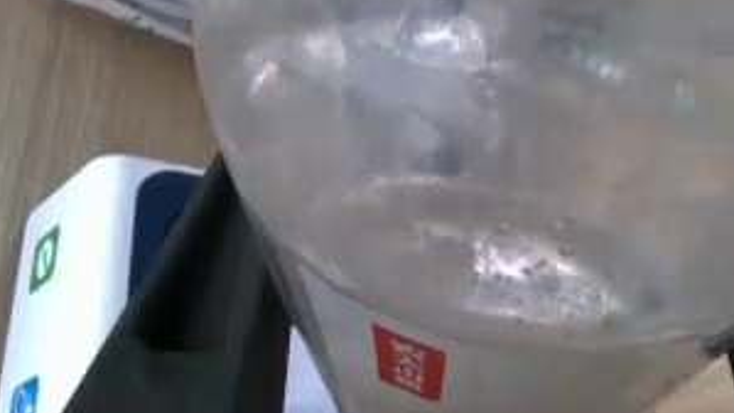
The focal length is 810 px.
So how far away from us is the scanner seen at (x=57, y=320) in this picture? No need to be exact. approx. 23 cm
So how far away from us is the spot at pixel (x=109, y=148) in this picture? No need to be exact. approx. 31 cm
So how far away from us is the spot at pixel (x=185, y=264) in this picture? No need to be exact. approx. 9 cm
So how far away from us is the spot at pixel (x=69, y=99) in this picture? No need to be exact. approx. 31 cm
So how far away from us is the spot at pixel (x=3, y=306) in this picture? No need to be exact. approx. 26 cm
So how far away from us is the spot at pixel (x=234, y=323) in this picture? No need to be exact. approx. 9 cm
